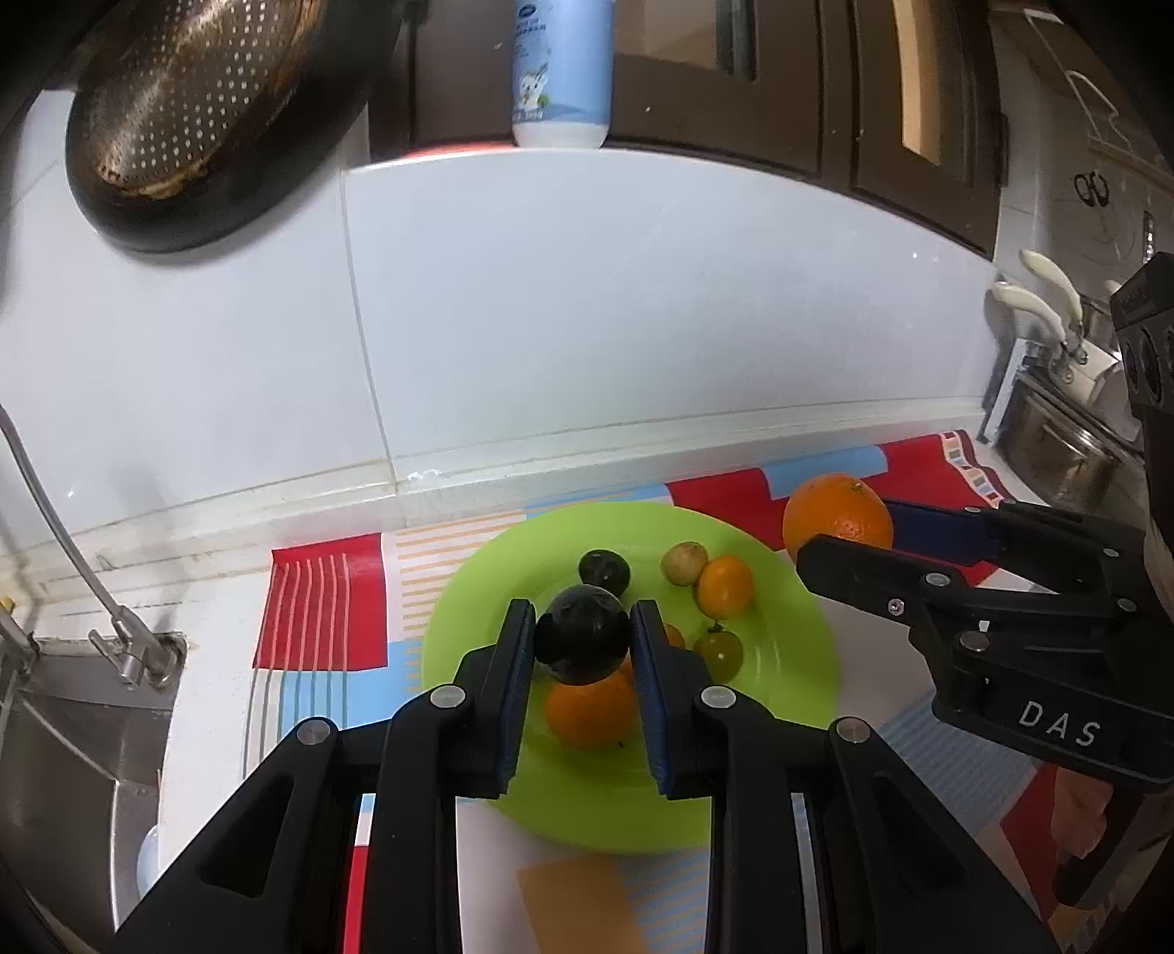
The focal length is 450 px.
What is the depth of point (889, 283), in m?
0.292
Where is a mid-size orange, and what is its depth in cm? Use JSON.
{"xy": [588, 714], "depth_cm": 17.1}
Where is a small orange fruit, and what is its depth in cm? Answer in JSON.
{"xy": [726, 585], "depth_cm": 23.6}
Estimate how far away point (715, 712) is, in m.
0.073
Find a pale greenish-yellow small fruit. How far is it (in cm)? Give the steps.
Position in the image: (684, 563)
Edge pixels: (671, 584), (695, 542)
Size in pixels = sqrt((695 - 671)^2 + (584 - 542)^2) = 48 px
Actual size: about 2.8 cm
Distance from the camera = focal length * actual size / size in pixels = 450 * 2.8 / 48 = 26.2 cm
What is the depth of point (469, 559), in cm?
26.4
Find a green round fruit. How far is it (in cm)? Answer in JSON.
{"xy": [720, 650], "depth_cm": 20.4}
